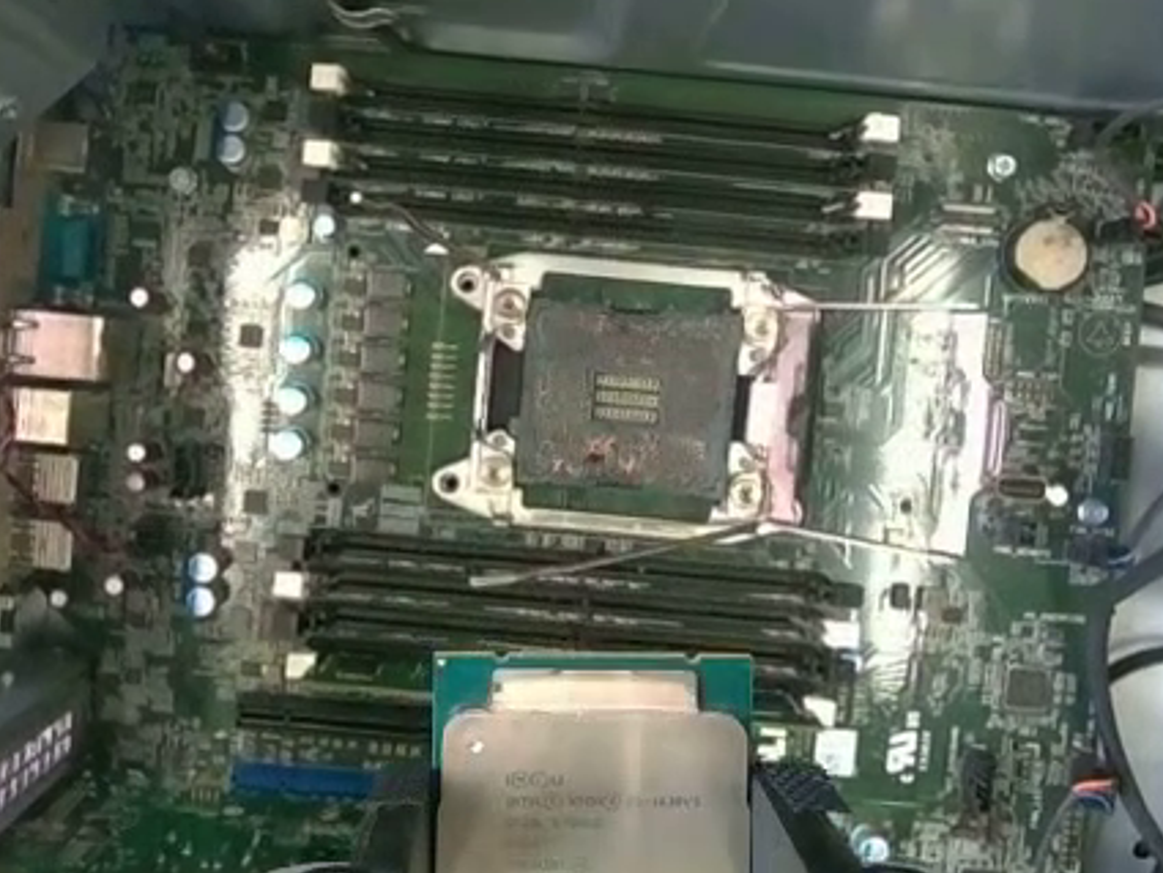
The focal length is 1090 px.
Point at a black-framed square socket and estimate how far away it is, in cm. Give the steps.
Position in the image: (622, 400)
Endpoints: (479, 385), (809, 412)
Apparent size = √((809 − 479)² + (412 − 385)²) = 331 px
Real size ≈ 9.1 cm
Depth = focal length × real size / apparent size = 1090 × 9.1 / 331 = 30.0 cm
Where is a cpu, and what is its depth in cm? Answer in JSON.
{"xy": [592, 836], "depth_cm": 15.0}
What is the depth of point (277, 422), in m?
0.304
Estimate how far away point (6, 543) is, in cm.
28.6
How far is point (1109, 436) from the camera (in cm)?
30.2
